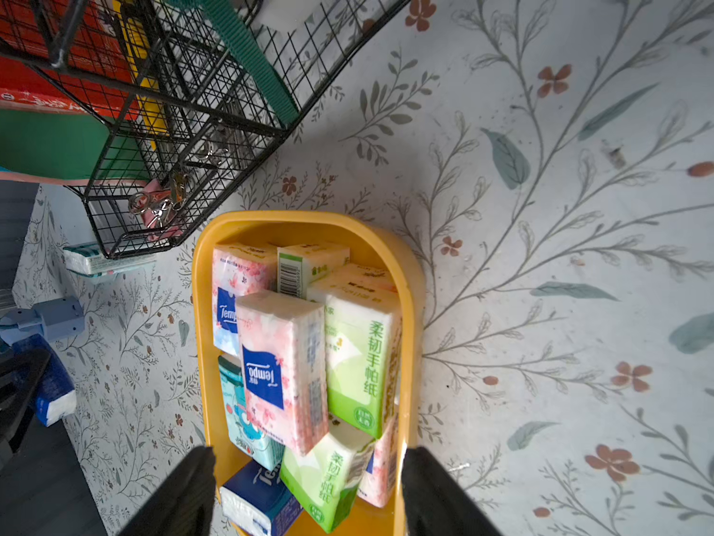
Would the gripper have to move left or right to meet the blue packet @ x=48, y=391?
left
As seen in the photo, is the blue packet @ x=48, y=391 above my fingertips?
yes
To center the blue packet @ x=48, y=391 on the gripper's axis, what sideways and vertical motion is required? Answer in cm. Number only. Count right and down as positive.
[-25.2, 13.7]
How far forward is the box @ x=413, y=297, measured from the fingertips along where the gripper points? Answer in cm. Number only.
7.1
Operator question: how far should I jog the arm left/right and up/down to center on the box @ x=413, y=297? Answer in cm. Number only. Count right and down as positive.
[4.7, -1.3]
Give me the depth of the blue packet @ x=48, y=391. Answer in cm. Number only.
30.5
